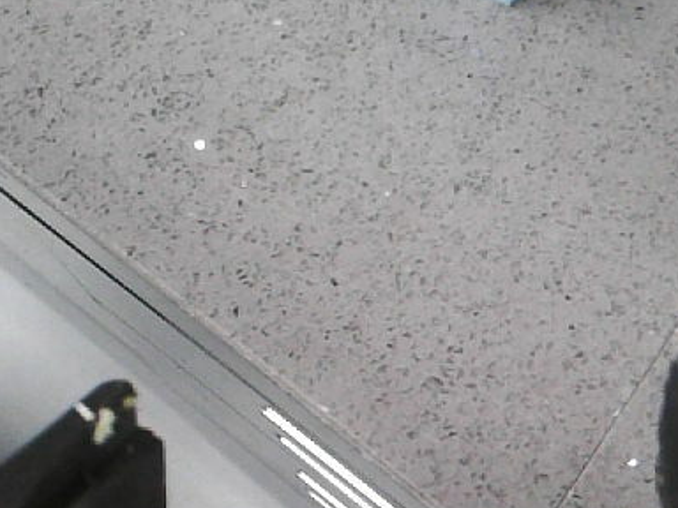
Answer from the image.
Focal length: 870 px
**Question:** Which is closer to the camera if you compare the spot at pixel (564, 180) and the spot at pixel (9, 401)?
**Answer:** The spot at pixel (564, 180) is closer to the camera.

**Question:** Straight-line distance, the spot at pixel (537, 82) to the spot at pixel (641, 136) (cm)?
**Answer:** 4.5 centimetres or so.

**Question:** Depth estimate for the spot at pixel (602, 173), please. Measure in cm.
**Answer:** Roughly 31.7 centimetres.

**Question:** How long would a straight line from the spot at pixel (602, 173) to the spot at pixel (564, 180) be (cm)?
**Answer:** Somewhere around 1.5 centimetres.

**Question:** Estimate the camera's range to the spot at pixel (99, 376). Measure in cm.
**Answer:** 116.8 centimetres.

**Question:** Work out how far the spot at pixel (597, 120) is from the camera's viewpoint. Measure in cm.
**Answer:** It's about 32.6 centimetres away.

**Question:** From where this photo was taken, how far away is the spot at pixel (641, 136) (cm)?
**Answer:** Roughly 32.2 centimetres from the viewpoint.

